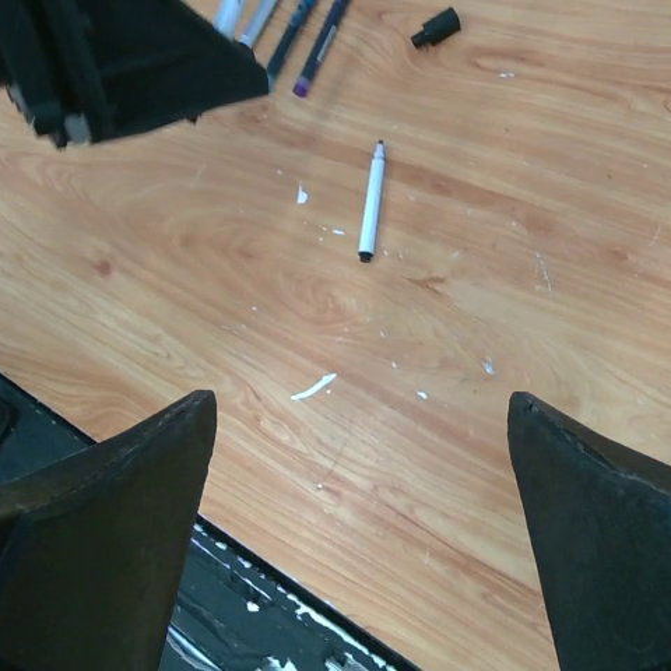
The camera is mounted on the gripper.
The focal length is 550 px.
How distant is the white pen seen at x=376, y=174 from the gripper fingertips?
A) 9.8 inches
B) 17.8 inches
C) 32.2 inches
A
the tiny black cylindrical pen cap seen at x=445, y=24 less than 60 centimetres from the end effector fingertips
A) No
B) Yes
B
